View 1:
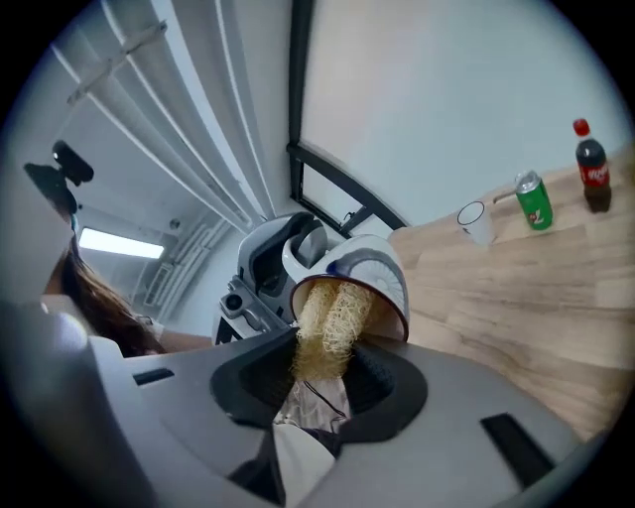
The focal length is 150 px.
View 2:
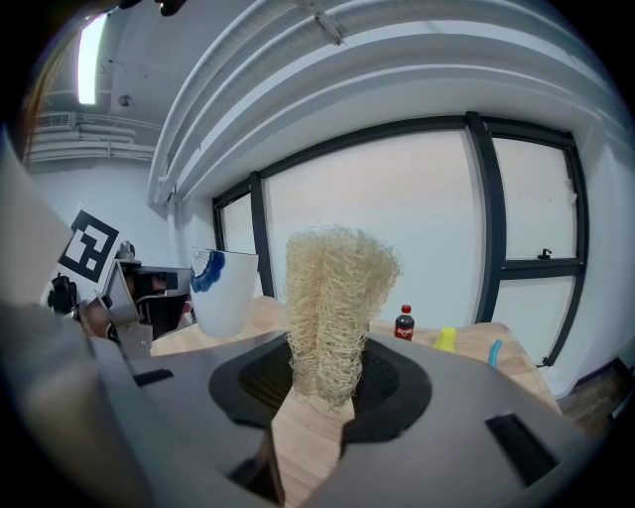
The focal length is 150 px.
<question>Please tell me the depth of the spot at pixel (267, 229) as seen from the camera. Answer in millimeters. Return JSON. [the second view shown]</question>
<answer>{"value_mm": 1355}</answer>
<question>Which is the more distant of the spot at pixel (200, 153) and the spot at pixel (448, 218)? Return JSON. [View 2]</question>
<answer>{"value": "spot at pixel (200, 153)"}</answer>
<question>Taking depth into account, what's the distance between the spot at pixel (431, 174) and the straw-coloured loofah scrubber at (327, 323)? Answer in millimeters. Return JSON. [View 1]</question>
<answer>{"value_mm": 1007}</answer>
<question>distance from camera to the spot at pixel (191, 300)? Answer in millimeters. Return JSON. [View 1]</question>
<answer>{"value_mm": 2264}</answer>
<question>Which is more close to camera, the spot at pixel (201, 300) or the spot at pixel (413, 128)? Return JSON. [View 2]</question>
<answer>{"value": "spot at pixel (201, 300)"}</answer>
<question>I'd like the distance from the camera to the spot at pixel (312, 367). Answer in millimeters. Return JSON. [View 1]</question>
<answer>{"value_mm": 87}</answer>
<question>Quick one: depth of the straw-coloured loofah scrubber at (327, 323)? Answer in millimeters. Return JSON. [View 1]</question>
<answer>{"value_mm": 91}</answer>
